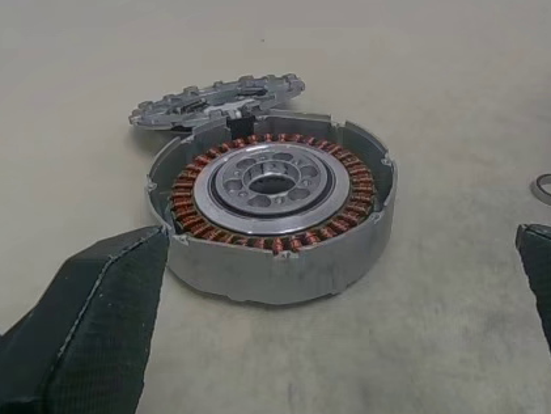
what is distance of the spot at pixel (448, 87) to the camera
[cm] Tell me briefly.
Roughly 29.5 cm.
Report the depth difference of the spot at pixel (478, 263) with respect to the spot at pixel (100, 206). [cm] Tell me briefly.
Approximately -2.9 cm.
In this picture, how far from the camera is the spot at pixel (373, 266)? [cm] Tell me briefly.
The depth is 18.9 cm.
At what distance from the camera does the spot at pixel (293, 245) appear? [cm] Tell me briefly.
That's 16.9 cm.
